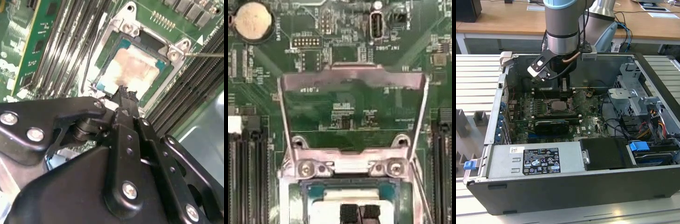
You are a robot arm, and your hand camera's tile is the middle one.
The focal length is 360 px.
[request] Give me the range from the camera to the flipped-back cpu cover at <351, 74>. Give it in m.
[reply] Estimated at 0.194 m.
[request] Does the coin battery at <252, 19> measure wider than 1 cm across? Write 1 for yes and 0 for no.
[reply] 1
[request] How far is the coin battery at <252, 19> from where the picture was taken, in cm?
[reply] Approximately 19.1 cm.
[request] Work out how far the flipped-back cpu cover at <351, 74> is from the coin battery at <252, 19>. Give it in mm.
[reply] Looks like 60 mm.
